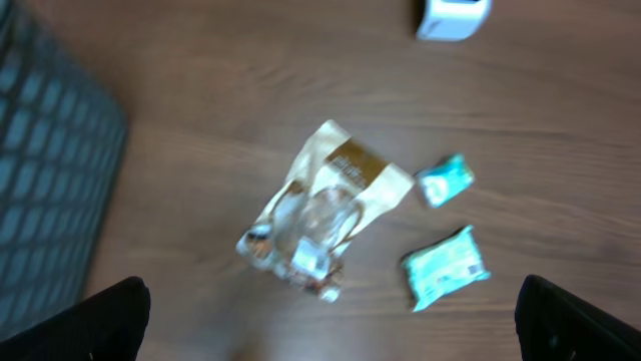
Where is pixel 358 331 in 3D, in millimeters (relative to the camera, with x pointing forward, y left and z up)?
(455, -51, -210)

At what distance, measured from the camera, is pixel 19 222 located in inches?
10.50

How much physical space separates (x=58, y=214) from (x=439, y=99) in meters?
0.51

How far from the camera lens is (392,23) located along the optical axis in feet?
1.70

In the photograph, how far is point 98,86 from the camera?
366 millimetres

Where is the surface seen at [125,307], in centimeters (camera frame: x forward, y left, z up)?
(8.6, 5.2, -3.3)

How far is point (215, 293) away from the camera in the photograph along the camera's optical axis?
0.44 m

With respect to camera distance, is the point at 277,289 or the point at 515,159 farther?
the point at 515,159

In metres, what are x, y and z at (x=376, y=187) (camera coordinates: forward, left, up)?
(0.448, -0.074, -0.008)

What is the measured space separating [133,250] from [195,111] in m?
0.21

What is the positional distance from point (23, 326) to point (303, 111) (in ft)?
1.28

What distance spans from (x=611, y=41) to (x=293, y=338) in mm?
723

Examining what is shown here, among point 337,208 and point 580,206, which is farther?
point 580,206

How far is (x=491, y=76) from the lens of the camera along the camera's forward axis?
0.53 meters

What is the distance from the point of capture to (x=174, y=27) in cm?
47.5

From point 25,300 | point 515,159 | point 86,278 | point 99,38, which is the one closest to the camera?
point 25,300

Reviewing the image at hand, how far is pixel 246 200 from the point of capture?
45.8 centimetres

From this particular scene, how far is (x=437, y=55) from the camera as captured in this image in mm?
520

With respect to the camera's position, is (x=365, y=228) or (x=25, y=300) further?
(x=365, y=228)

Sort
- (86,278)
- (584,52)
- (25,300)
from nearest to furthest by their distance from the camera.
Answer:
(25,300)
(86,278)
(584,52)

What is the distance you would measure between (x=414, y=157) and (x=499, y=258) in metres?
0.20

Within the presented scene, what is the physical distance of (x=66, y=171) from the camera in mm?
320

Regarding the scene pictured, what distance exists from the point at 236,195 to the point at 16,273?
0.781ft
